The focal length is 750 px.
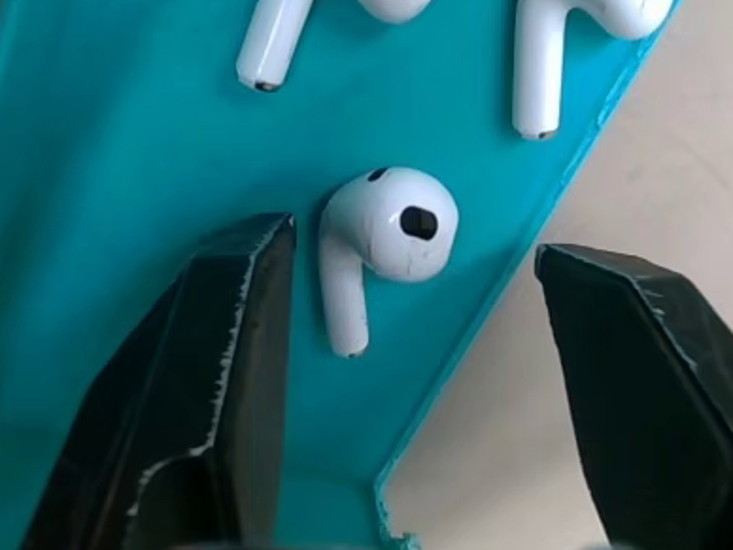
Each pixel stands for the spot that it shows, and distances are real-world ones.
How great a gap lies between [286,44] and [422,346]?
0.174 feet

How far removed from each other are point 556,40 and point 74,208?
6.5 cm

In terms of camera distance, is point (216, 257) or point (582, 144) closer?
point (216, 257)

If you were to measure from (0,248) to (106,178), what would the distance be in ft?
0.050

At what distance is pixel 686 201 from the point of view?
0.371ft

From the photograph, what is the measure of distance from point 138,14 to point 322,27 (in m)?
0.022

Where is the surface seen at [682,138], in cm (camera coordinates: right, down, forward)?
(4.6, -2.0, 10.7)

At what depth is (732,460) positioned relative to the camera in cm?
6.4

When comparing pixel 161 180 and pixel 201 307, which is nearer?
pixel 201 307

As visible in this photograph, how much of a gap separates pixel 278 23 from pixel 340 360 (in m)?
0.054

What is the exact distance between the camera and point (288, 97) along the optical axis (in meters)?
0.094

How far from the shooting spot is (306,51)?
3.57 inches

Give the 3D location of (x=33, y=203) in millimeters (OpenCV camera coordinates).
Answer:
(-42, -9, 93)

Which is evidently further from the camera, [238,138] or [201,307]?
[238,138]

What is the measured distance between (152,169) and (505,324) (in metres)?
0.059

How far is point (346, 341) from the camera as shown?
10.9 cm

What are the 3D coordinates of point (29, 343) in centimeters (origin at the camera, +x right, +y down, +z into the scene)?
(-4.7, 0.9, 10.5)

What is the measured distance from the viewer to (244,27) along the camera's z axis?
88 millimetres

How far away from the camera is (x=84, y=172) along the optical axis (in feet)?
0.306

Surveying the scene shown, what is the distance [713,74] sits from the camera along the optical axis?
0.339ft

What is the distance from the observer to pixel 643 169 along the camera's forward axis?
10.8cm
